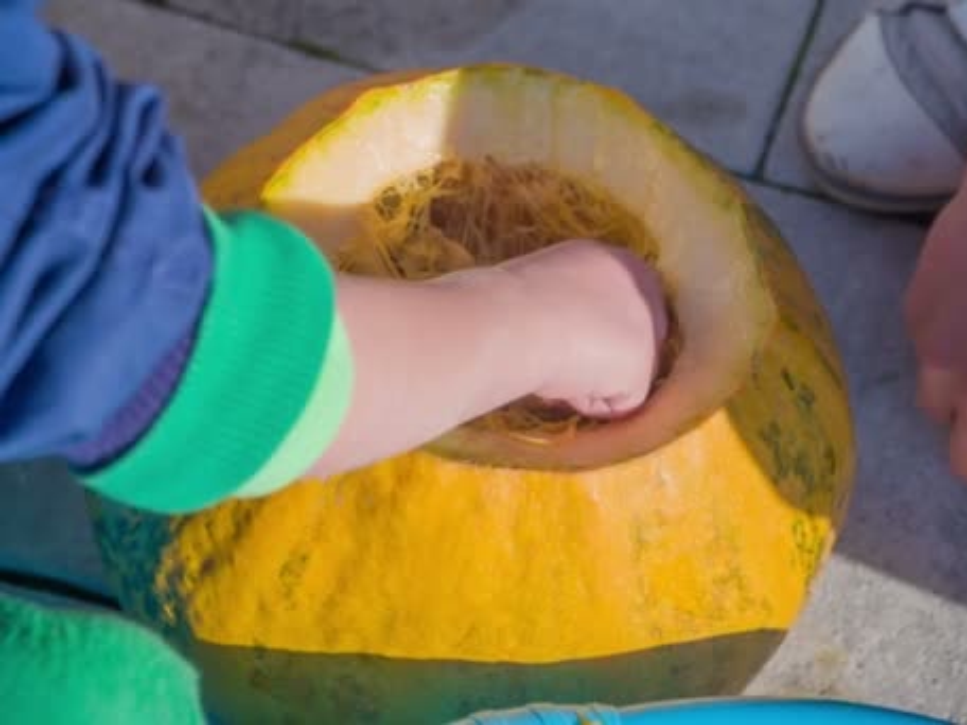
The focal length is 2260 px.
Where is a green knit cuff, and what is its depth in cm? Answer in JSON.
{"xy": [236, 372], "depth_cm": 61.7}
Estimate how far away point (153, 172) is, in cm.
61.0
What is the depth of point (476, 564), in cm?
73.6
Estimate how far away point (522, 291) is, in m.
0.722
